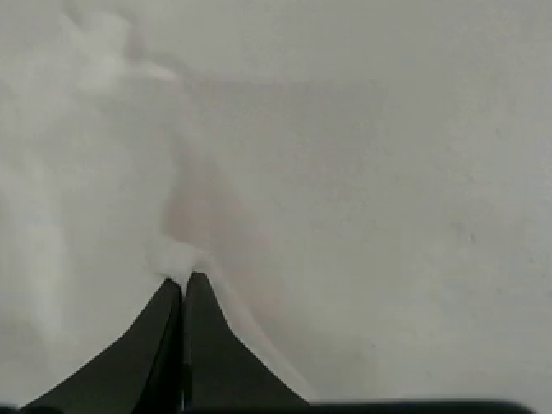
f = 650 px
Question: How much further from the lens than pixel (245, 395) is pixel (13, 398)? Roughly is fine.
Answer: Roughly 31 cm

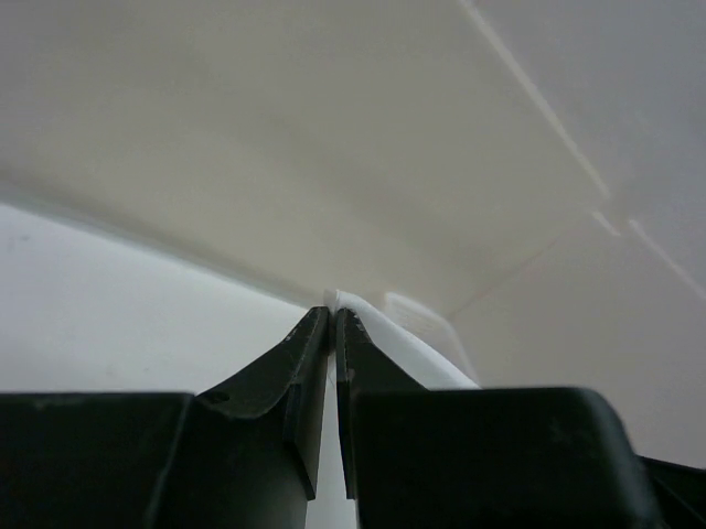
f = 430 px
Question: How much further from the lens than pixel (438, 504) is pixel (22, 172)? Roughly is fine.
Answer: Roughly 52 cm

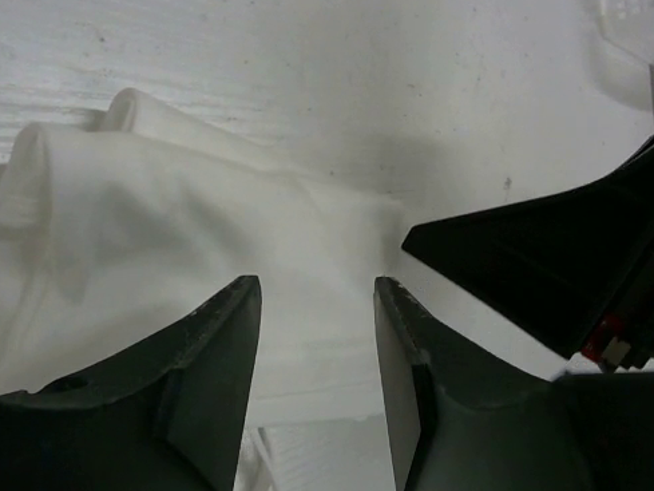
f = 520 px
Question: How much further from the lens than pixel (409, 336) is pixel (237, 292)? Roughly is fine.
Answer: Roughly 3 cm

